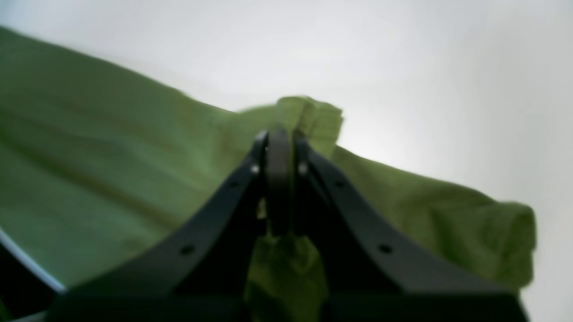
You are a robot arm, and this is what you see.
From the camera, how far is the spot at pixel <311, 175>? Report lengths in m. The camera is 0.093 m from the spot at pixel <311, 175>.
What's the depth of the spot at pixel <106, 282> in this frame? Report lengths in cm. About 4.9 cm from the camera.
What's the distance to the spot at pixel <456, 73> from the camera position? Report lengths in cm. The depth is 20.2 cm.
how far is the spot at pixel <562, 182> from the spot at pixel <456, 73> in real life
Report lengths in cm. About 11.3 cm, straight-line.
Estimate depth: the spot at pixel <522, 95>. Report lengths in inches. It's roughly 7.6 in from the lens.
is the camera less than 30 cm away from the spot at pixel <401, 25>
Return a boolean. true
